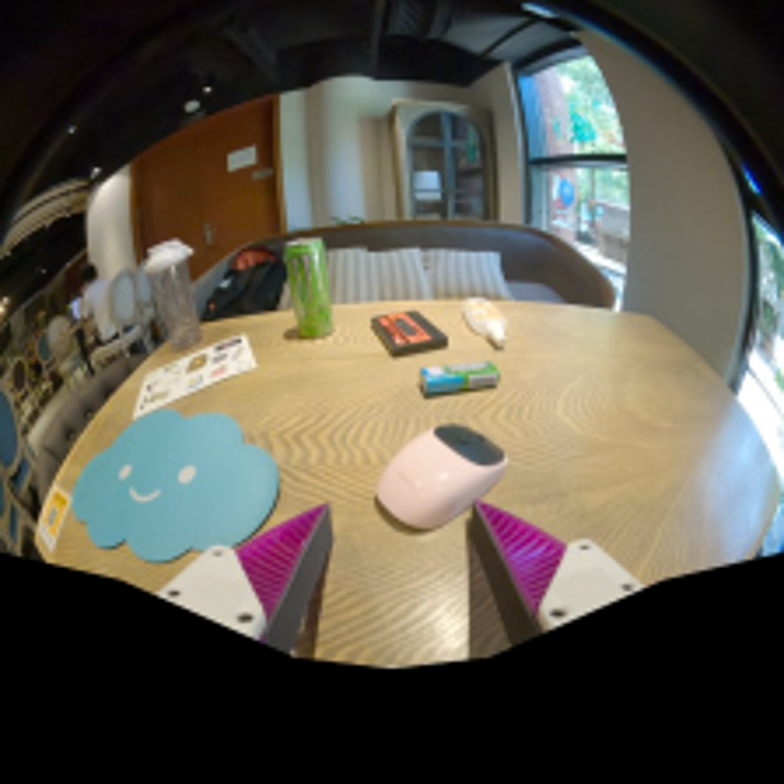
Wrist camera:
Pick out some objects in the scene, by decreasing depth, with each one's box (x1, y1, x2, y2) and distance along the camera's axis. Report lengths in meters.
brown sofa: [192, 220, 616, 312], 1.311 m
black backpack: [203, 259, 287, 322], 1.196 m
striped pillow: [424, 248, 514, 301], 1.183 m
striped pillow: [368, 248, 434, 301], 1.172 m
striped pillow: [276, 248, 378, 308], 1.156 m
white plastic bottle: [462, 298, 508, 350], 0.455 m
white sticker sheet: [133, 336, 256, 420], 0.426 m
black red box: [371, 312, 448, 357], 0.420 m
clear plastic cup: [144, 242, 203, 350], 0.394 m
green can: [284, 238, 332, 340], 0.387 m
blue cloud-shaped mat: [74, 410, 280, 560], 0.224 m
pink computer mouse: [378, 424, 508, 528], 0.199 m

